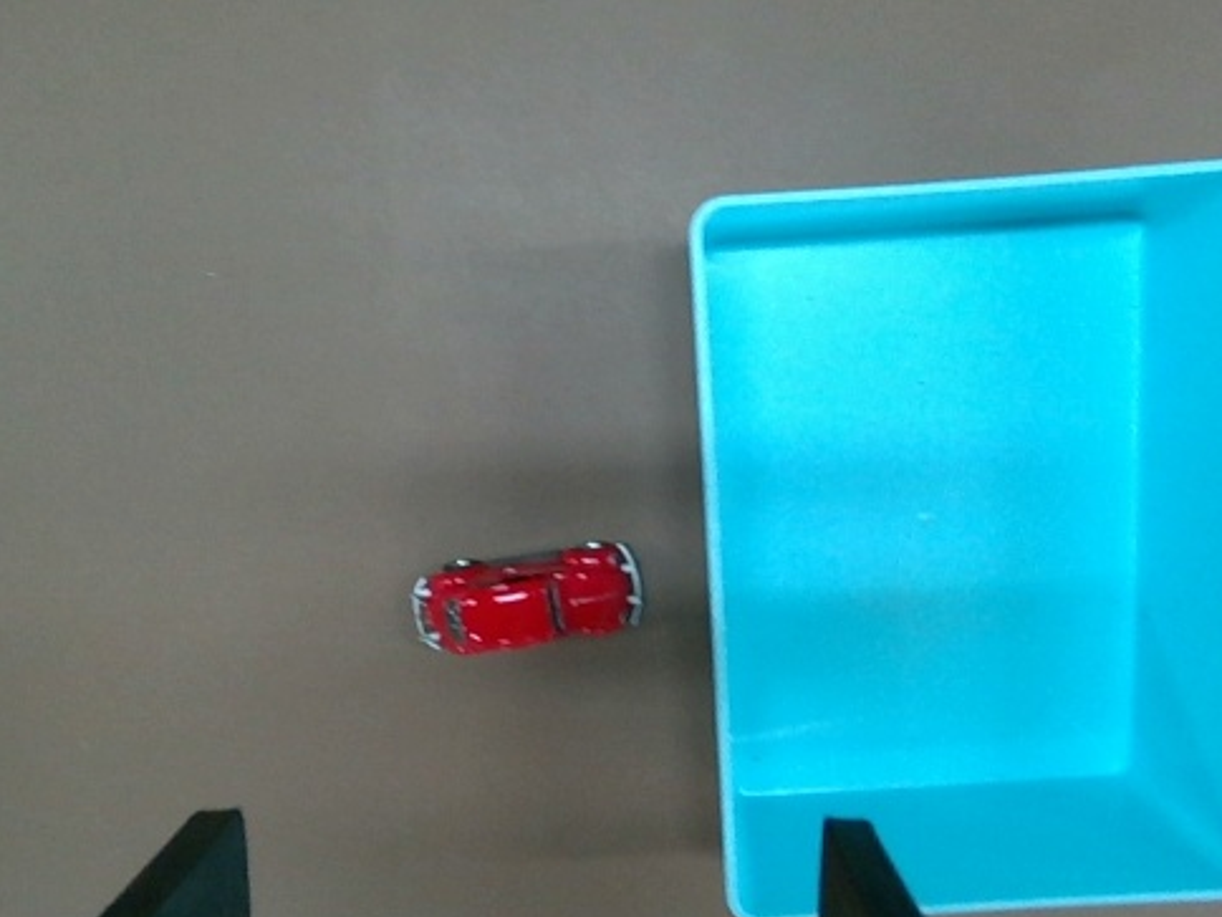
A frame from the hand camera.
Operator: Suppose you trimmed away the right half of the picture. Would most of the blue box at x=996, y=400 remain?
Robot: no
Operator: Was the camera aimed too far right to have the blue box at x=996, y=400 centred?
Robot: no
